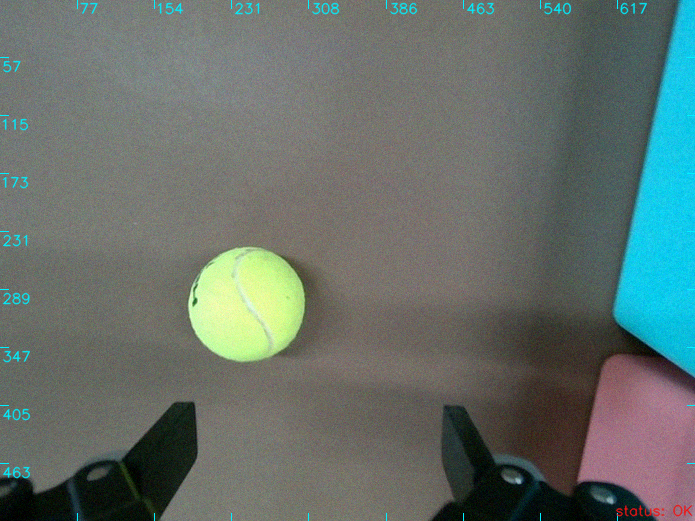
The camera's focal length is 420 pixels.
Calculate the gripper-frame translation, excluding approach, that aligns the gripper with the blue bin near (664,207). right 7 in; up 3 in
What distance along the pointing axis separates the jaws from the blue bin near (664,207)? roughly 3 in
